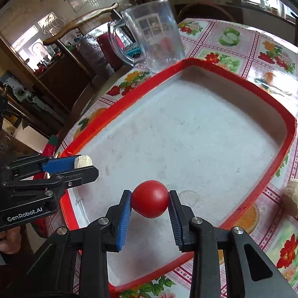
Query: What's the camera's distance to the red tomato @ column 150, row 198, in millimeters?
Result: 101
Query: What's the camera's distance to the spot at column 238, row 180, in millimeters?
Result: 126
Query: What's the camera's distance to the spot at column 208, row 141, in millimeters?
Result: 158
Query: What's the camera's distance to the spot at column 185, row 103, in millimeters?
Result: 195
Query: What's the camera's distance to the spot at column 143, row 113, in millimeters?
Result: 211
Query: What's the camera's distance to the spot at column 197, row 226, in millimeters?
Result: 66
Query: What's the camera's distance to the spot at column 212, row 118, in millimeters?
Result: 169
